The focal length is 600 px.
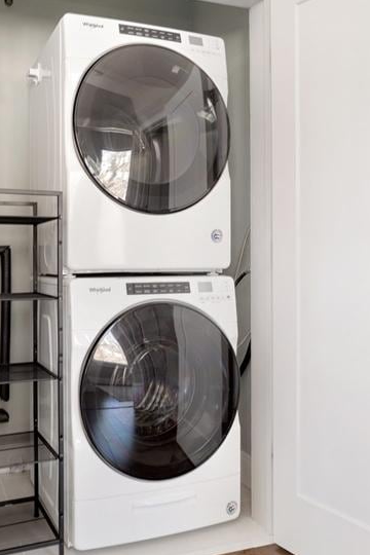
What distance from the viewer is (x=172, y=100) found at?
6.98 feet

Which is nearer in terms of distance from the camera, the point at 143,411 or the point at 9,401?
the point at 143,411

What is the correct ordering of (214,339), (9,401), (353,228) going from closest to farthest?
(353,228) → (214,339) → (9,401)

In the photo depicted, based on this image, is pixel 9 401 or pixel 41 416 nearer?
pixel 41 416

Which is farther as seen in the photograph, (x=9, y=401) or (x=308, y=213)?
(x=9, y=401)

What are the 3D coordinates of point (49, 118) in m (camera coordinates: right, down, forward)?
(-0.50, -0.59, 2.18)

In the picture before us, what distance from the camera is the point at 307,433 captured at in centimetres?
205

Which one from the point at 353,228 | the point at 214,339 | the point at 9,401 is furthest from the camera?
the point at 9,401

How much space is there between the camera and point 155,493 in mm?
2118

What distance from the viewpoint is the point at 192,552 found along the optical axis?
6.94 ft

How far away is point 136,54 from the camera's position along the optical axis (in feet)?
6.81

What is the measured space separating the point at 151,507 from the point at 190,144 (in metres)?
1.30

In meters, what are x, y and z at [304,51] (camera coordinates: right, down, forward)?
(0.41, -0.76, 2.02)

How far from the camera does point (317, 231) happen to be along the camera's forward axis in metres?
2.00

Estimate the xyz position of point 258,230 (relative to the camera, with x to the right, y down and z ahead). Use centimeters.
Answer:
(28, -18, 230)

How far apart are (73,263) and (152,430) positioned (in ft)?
2.12

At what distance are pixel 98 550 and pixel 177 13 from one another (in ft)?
8.73

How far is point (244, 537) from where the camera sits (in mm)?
2233

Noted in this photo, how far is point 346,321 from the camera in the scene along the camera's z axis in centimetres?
189

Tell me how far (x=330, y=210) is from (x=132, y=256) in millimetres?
682

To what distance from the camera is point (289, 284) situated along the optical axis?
2.12 metres

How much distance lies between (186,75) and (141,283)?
2.54 feet

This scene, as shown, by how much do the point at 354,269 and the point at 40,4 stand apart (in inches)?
82.0
